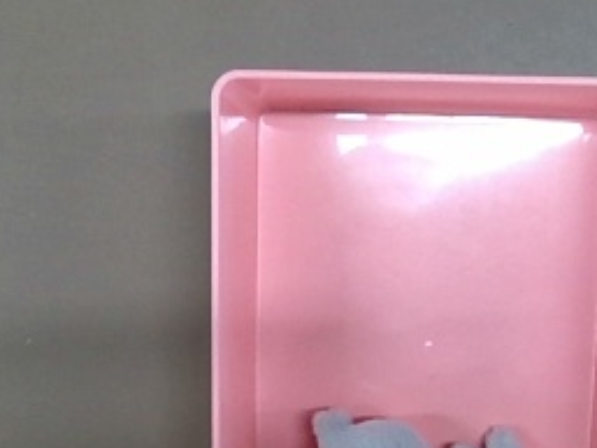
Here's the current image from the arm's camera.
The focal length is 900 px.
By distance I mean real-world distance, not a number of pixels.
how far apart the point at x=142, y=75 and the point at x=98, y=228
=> 10.0 centimeters
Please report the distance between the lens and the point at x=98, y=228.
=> 58.7 centimeters
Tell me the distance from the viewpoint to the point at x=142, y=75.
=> 57.9 centimeters
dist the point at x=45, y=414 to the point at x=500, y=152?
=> 34.1 centimeters
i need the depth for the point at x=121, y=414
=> 59.2 centimeters
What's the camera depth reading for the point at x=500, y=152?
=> 56.0 centimeters
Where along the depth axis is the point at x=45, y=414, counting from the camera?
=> 59.7 centimeters
